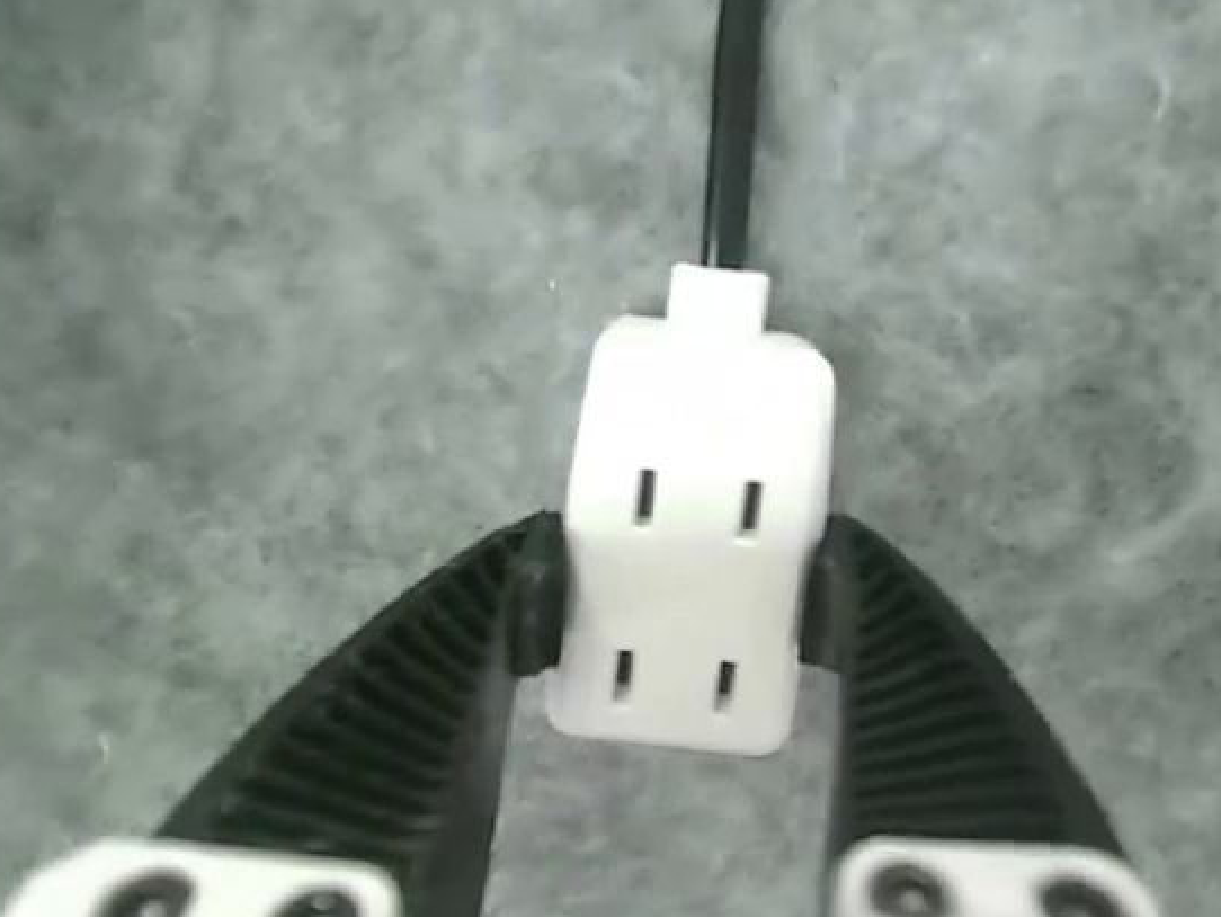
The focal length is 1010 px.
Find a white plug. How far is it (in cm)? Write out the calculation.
Position in the image: (694, 514)
Opposite edges: (668, 744), (725, 272)
Size in the image = √((725 − 668)² + (744 − 272)²) = 475 px
Physical size ≈ 5.6 cm
Distance from the camera = focal length × physical size / size in the image = 1010 × 5.6 / 475 = 11.9 cm
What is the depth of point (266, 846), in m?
0.077
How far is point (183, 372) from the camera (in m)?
0.126
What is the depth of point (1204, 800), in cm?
15.0
